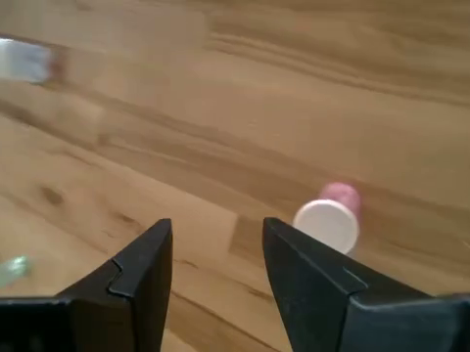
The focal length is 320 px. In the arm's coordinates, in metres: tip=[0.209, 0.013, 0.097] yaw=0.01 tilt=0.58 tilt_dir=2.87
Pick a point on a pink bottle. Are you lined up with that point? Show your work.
Pink bottle: pixel (328, 220)
Spot straight below the gripper: (304, 173)
Gap right in the image ≈ 0.025 m
Gap up in the image ≈ -0.010 m
Image right, in the arm's axes = (cos(yaw), sin(yaw)) = (cos(0.01), sin(0.01)) = (1.000, 0.010)
Image up, in the arm's axes = (-sin(yaw), cos(yaw)) = (-0.010, 1.000)
Move = gap right · image right + gap up · image up = 0.025 · (1.000, 0.010) + (-0.010) · (-0.010, 1.000) = (0.025, -0.010) m
New position = tip + move = (0.209, 0.013) + (0.025, -0.010) = (0.234, 0.003) m
Distance to move = √(0.025² + (-0.010)²) = 0.027 m
Lined up (within 0.02 m)? 0.027 ≥ 0.02, so no
